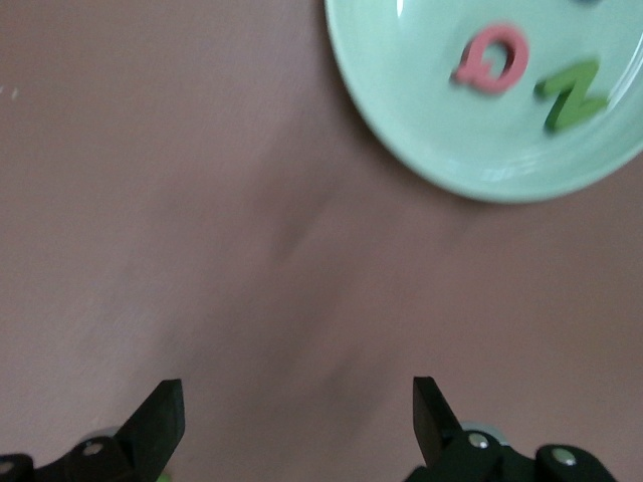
to point at the mint green plate located at (483, 146) how must the gripper move in left right and up down
[mm] Write numbers in words.
Right by ninety-nine millimetres / up by one hundred six millimetres

What is the projected distance from the fingertips to the mint green plate located at (483, 146) along the approach direction (mm)? Write numbers in words.
Fifty-nine millimetres

